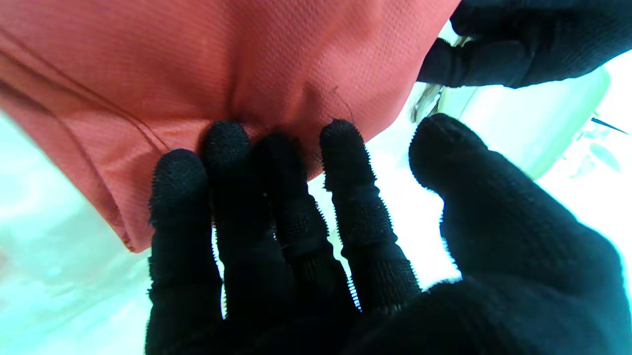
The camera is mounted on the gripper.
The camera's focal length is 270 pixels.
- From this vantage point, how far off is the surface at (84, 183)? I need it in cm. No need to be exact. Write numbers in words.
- Ten centimetres.
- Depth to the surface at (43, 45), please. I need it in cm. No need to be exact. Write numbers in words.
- Seven centimetres.
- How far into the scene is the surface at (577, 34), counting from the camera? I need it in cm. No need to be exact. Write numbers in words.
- Thirteen centimetres.
